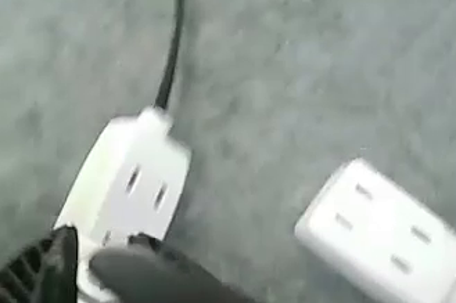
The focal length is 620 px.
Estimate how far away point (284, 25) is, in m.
0.240
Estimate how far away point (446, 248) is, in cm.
19.9
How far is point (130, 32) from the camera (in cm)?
23.6
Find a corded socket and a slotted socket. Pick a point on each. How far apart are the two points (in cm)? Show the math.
Corded socket: pixel (130, 188), depth ≈ 19.4 cm
Slotted socket: pixel (376, 240), depth ≈ 19.9 cm
Offset across the image ≈ 8.0 cm
Depth offset = 19.9 − 19.4 = 0.5 cm
Total distance = √(offset across the image² + depth offset²) = √(8.0² + 0.5²) = 8.0 cm
